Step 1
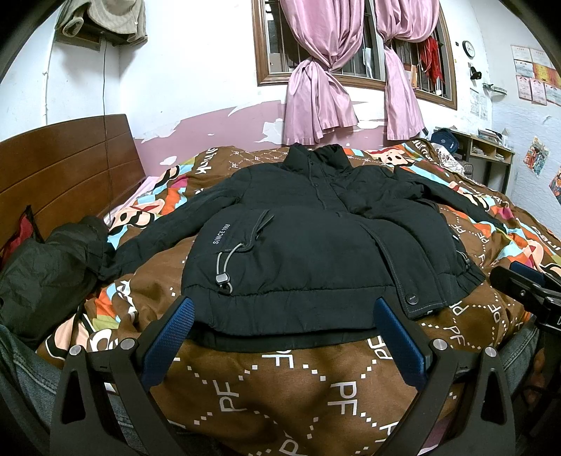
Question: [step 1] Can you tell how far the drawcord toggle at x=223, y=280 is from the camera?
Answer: 0.154 m.

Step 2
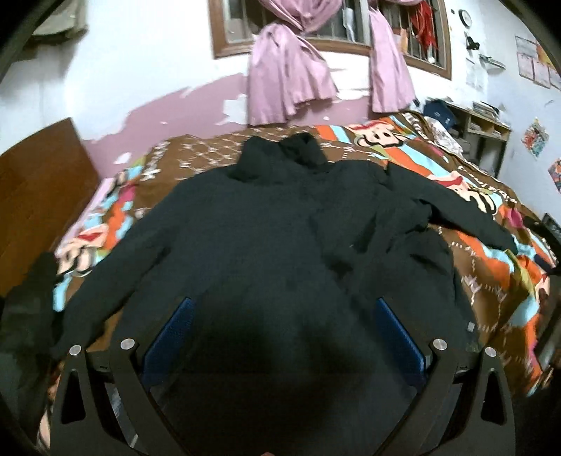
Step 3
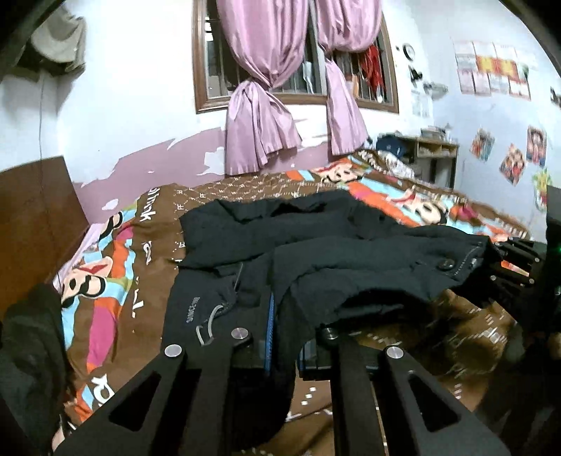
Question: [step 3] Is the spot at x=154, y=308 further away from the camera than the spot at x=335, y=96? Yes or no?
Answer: No.

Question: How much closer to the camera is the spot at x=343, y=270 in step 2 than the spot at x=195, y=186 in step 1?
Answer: 0.525 m.

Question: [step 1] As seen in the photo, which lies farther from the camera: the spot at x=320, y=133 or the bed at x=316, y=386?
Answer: The spot at x=320, y=133.

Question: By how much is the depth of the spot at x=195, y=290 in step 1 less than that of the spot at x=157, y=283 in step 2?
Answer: 0.109 m.

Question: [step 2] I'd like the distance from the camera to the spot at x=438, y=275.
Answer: 0.212 m.

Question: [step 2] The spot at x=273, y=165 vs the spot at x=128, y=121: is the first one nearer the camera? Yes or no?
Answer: Yes.

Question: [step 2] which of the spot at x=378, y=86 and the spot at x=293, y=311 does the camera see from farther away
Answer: The spot at x=378, y=86.

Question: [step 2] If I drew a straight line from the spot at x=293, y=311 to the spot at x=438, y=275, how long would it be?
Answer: 0.186 m.

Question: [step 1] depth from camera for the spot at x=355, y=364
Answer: 0.125 m.

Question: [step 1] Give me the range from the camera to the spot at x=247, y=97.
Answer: 1.115 m.

